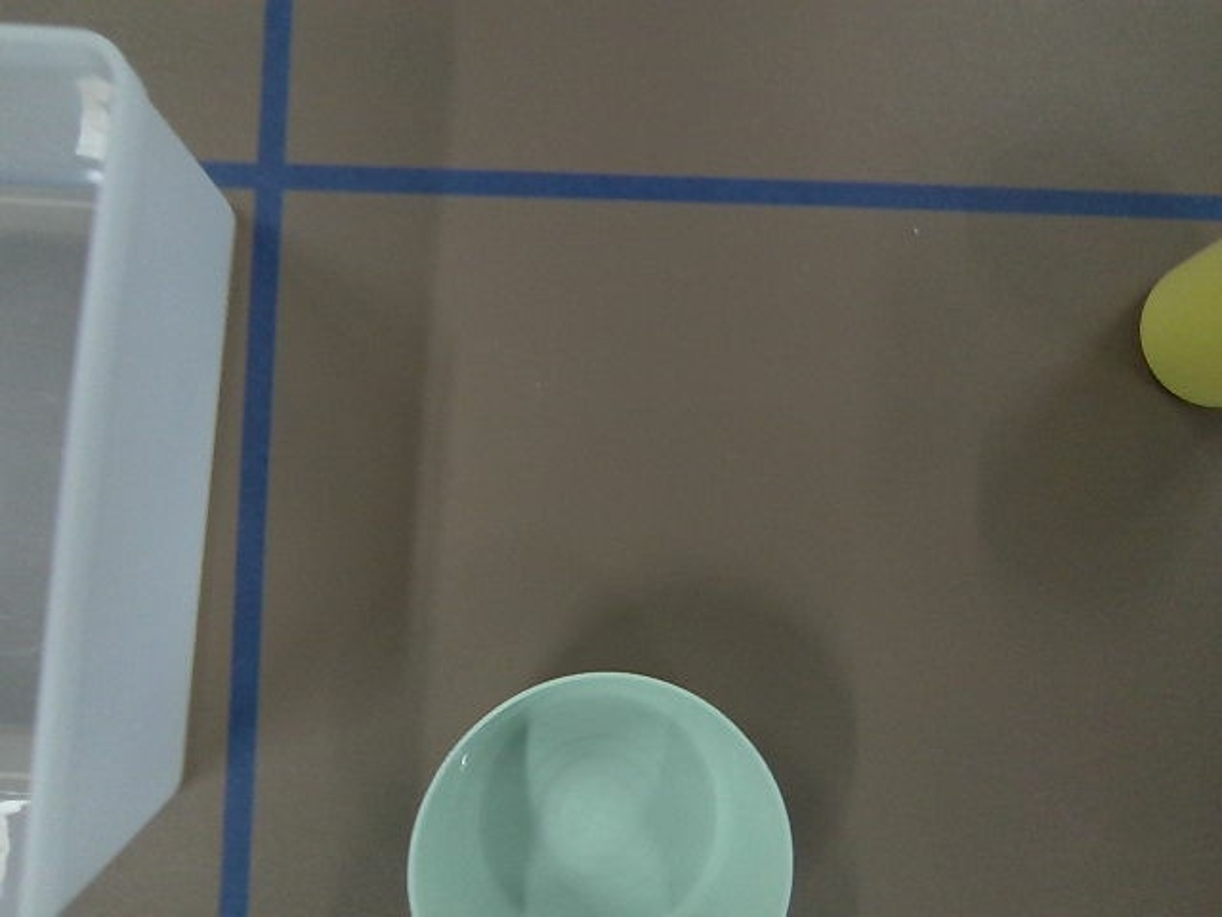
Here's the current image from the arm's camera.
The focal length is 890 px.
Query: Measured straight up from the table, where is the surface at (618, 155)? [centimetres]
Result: 0.0
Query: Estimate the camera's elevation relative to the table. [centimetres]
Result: 29.6
